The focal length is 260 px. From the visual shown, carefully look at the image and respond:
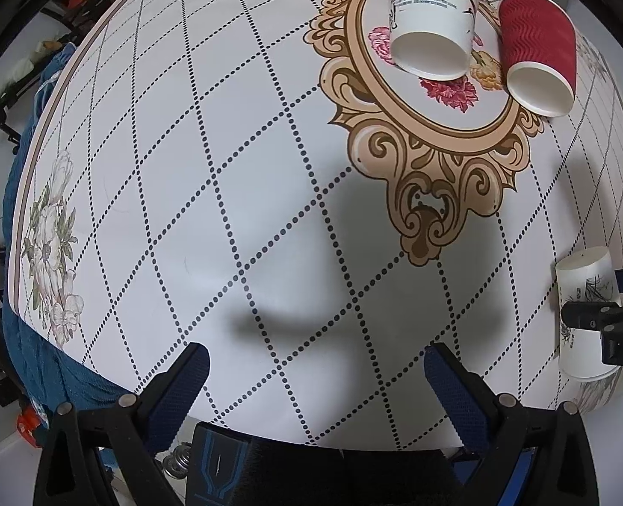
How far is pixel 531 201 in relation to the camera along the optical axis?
0.29 metres

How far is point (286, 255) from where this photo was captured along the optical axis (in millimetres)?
299

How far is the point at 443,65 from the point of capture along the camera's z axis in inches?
9.80

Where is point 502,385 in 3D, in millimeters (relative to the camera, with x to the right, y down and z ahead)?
(305, 207, 293)

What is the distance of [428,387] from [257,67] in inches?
20.06

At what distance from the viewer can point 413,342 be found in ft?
0.97

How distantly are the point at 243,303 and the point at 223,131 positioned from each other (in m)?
0.22

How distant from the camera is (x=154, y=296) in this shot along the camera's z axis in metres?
0.30

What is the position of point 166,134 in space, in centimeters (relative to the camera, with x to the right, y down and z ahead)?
(-20.7, -17.2, 30.4)

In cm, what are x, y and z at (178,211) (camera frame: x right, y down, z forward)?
(-17.1, -5.5, 30.3)

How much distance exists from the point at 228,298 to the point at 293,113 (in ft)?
0.81

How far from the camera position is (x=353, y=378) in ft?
0.97

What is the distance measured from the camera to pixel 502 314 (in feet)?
0.96

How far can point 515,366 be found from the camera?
11.51 inches

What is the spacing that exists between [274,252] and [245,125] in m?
0.17

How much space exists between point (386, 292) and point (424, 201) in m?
0.12

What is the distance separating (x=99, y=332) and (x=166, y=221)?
228mm

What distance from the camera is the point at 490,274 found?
0.964ft
